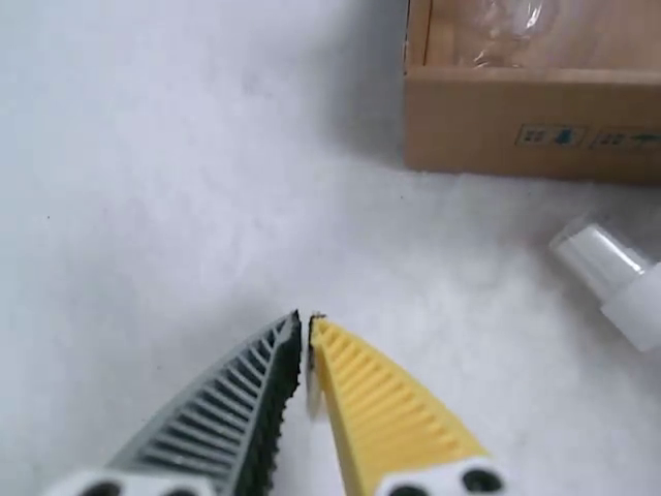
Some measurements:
The distance from the camera to the spot at pixel (34, 104) exceeds that to the spot at pixel (413, 395) by 5.1 inches.
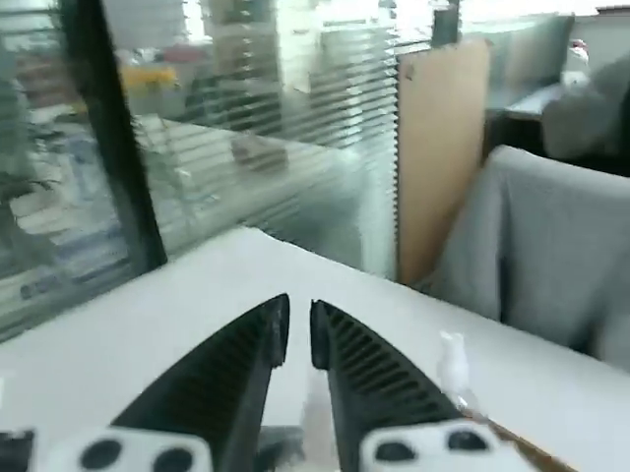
The distance from the camera to the spot at pixel (429, 366) exceeds that to the spot at pixel (358, 395) by 16.5 inches.
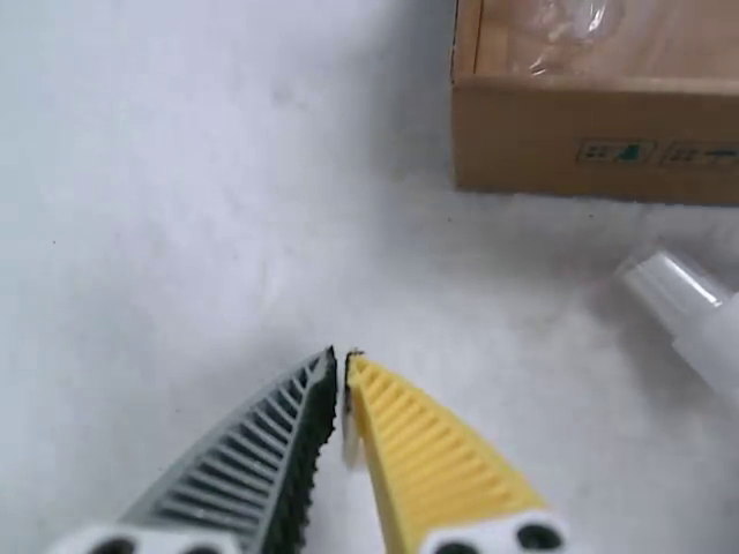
The distance from the camera to the spot at pixel (157, 244) exceeds that to the spot at pixel (711, 525) by 2.4 inches.
